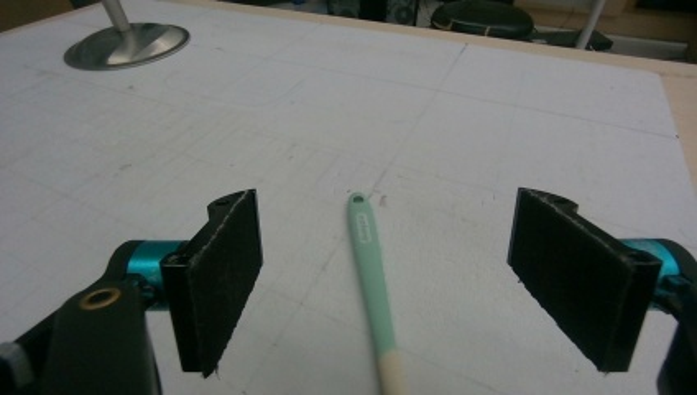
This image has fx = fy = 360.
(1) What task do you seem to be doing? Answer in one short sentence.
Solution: I seem to be about to grasp the utensil lying on the table between my open jaws.
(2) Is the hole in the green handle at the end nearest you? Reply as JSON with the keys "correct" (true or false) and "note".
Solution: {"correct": false, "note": "The hole is at the far end of the green handle, not the end nearest you."}
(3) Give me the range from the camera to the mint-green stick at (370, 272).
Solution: The camera is 7.6 in from the mint-green stick at (370, 272).
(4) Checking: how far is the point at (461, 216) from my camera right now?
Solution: 8.9 in or so.
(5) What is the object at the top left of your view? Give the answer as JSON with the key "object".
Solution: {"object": "a round, shiny metal base with a pole rising from it"}
